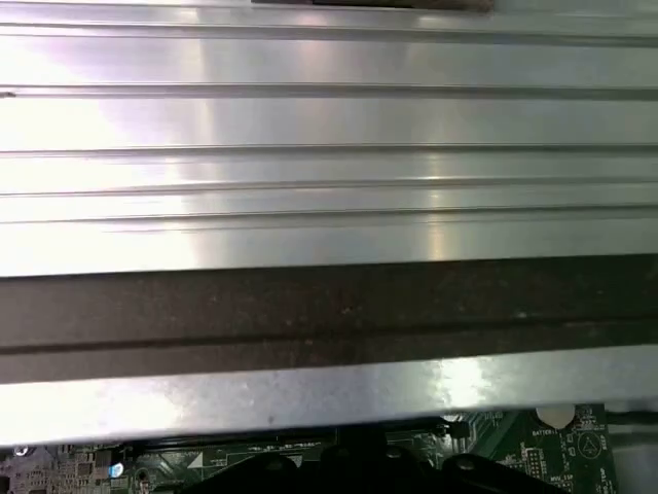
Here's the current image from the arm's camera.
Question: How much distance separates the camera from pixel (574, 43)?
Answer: 26.9 cm

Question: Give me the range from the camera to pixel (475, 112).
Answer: 25.3 cm

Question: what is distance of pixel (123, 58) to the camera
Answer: 23.6 cm

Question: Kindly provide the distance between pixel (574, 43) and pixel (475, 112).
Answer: 9.0 cm

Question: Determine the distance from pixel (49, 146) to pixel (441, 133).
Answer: 22.6 cm

